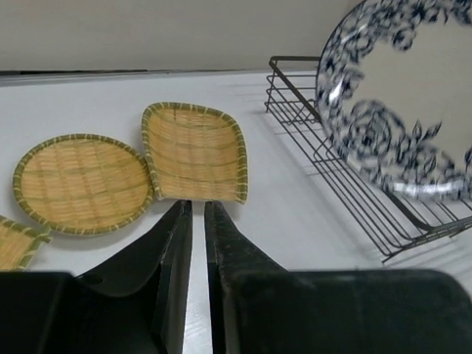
Would nudging the camera leftward bring the round plate at (79,184) closer to the middle of the view?

Yes.

If the photo were mistakenly rotated 180 degrees and then flipped left-to-right, which side of centre would the round plate at (79,184) be on, right or left?

Left.

Would you be wrong to say the blue-and-white plate at (418,100) is in neither the centre nor the right of the picture?

Yes.

